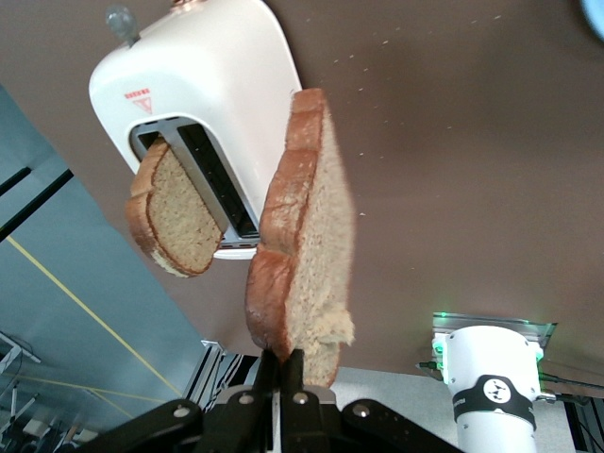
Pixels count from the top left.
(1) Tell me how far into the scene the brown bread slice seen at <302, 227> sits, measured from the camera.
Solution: It's roughly 14.2cm from the lens.
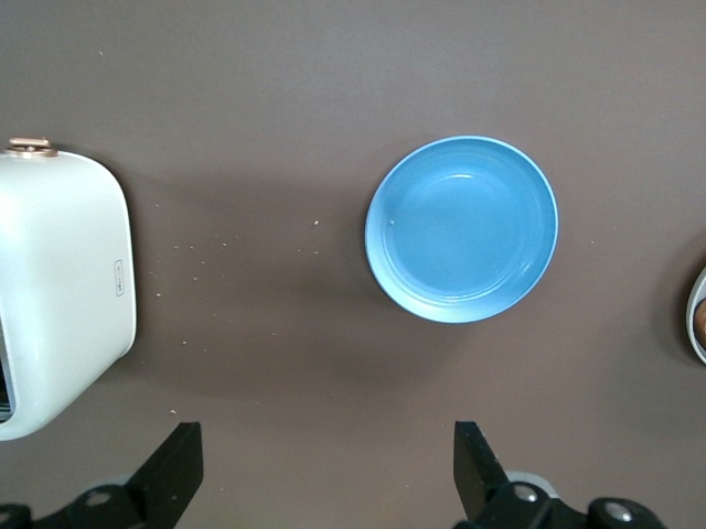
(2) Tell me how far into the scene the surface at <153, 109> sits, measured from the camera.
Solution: It's roughly 41.8cm from the lens.
